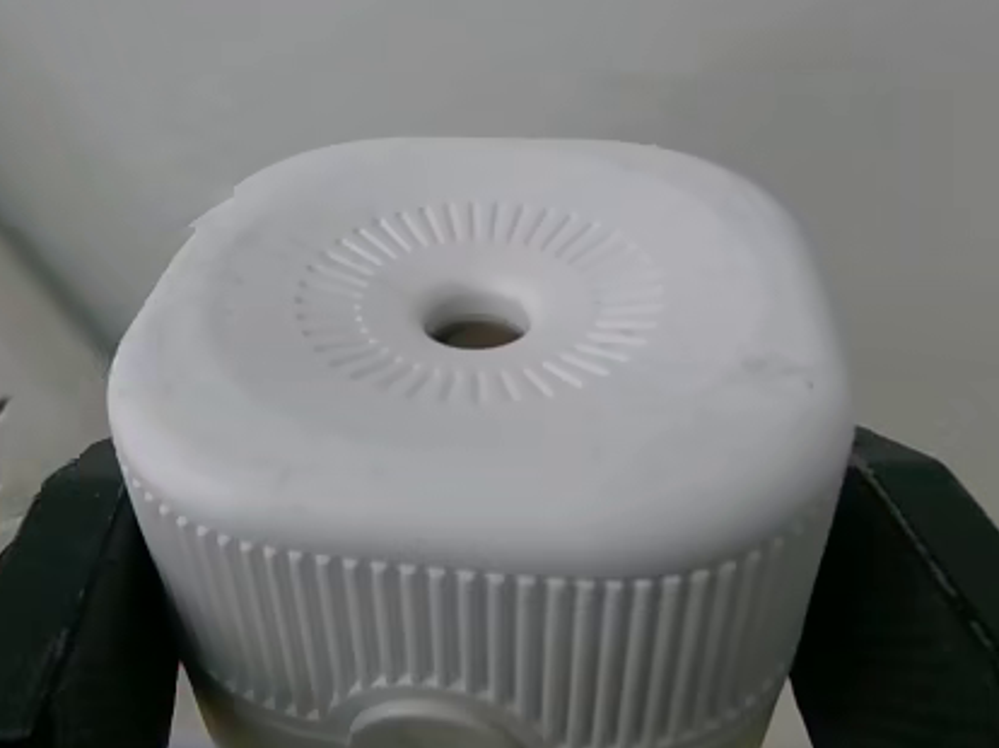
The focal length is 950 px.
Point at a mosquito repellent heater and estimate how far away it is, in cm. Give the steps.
Position in the image: (481, 416)
Edges: (133, 503), (833, 503)
Apparent span = 833 − 133 = 700 px
True span ≈ 4.8 cm
Distance from the camera = focal length × true span ÷ apparent span = 950 × 4.8 ÷ 700 = 6.5 cm
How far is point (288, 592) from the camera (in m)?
0.063
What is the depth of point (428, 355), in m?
0.071
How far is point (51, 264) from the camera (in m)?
0.249
